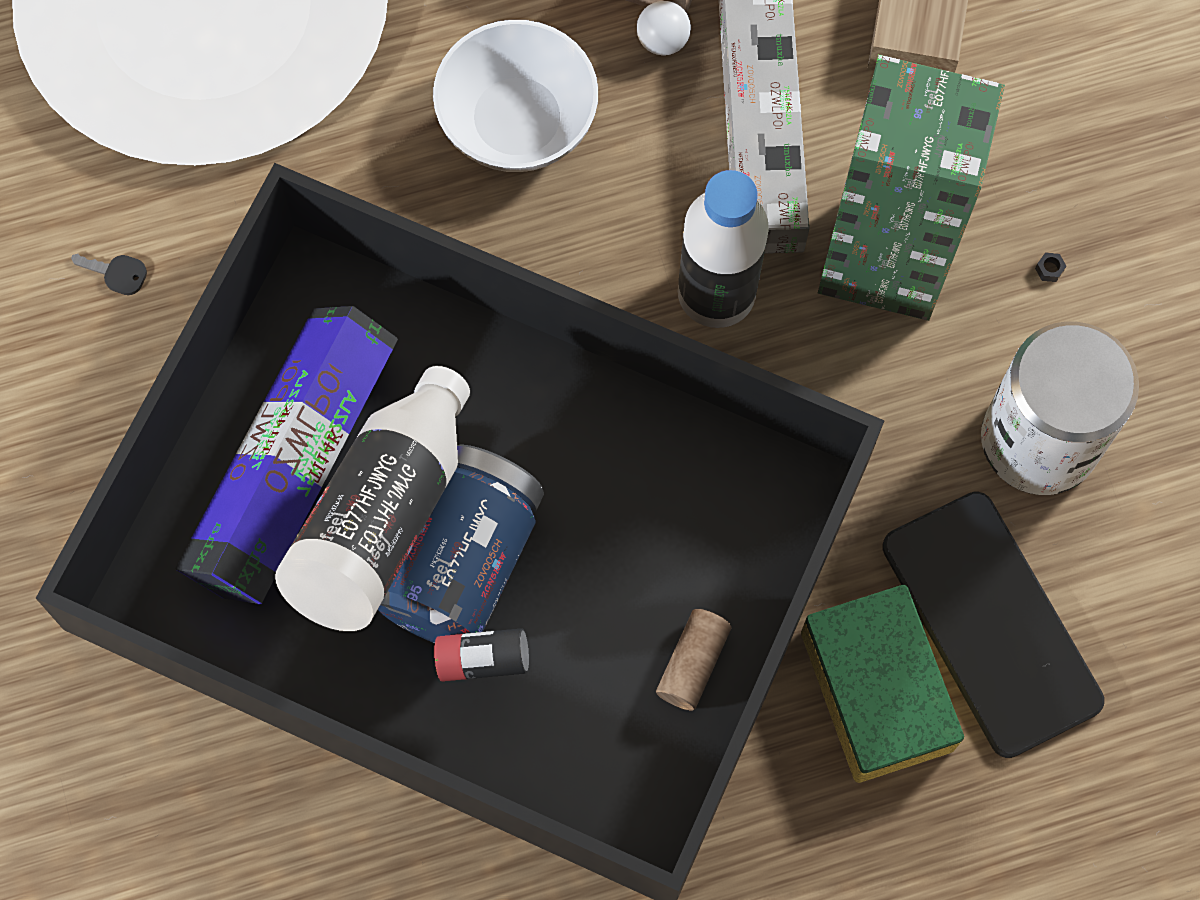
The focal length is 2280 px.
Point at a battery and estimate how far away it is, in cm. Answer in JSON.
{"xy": [481, 654], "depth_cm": 129.3}
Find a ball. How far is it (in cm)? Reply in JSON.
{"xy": [663, 28], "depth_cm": 146.4}
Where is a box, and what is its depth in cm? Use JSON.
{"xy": [910, 186], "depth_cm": 127.0}
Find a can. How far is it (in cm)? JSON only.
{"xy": [1059, 407], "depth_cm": 130.2}
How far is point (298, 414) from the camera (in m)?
1.348
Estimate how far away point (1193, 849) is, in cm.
133.3
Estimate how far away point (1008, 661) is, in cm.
135.9
